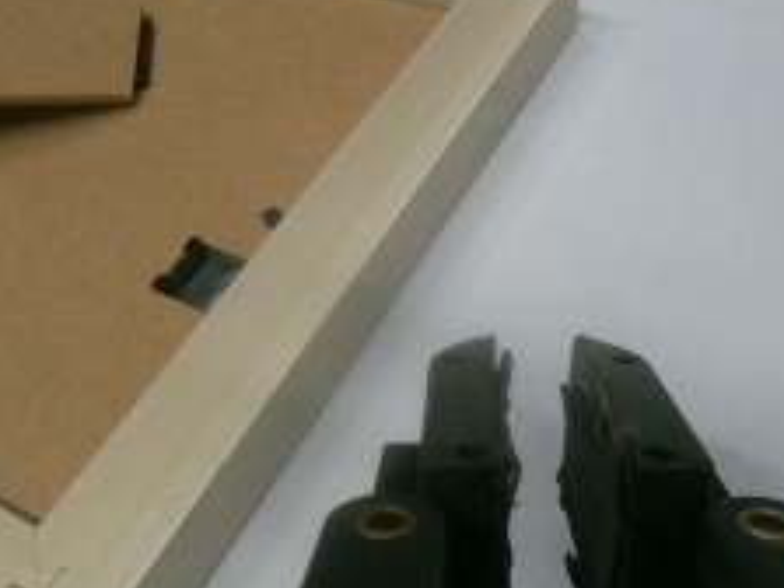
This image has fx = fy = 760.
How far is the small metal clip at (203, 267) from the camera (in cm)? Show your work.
Real size ≈ 1.3 cm
Edges: (178, 299), (218, 250)
Size in pixels = √((218 − 178)² + (299 − 250)²) = 63 px
Depth = focal length × real size ÷ size in pixels = 760 × 1.3 ÷ 63 = 15.7 cm
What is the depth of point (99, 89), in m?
0.18
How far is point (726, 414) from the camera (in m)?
0.14
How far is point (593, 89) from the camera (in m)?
0.20
